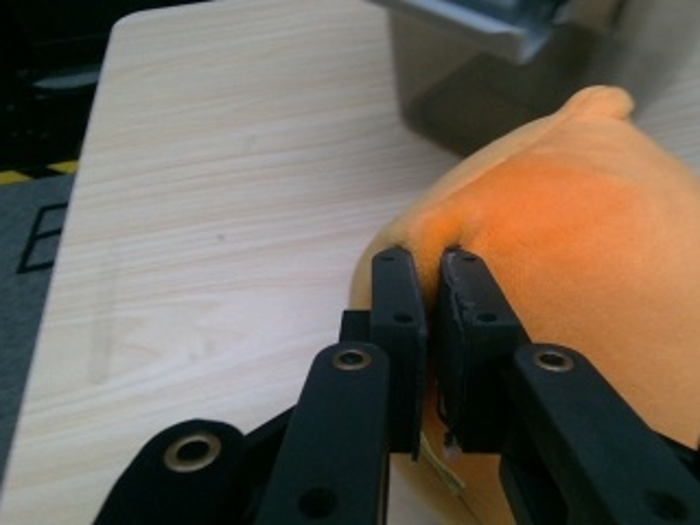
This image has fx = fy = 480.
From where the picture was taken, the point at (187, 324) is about 241 millimeters away.
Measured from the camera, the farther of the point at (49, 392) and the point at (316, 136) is the point at (316, 136).
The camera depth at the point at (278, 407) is 211 millimeters.
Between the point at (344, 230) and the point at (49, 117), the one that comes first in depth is the point at (344, 230).
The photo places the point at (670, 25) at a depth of 246 millimeters.
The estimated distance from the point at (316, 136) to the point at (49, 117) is 1451 millimeters.
